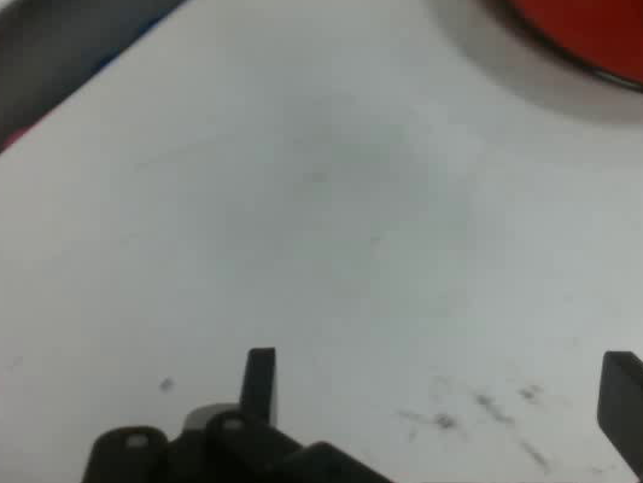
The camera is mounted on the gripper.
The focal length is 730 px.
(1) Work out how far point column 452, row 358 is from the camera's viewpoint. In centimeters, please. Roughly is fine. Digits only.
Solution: 37
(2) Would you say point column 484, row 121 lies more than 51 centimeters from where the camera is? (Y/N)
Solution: N
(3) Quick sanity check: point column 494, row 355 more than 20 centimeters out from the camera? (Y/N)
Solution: Y
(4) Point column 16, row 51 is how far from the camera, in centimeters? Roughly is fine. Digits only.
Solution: 40
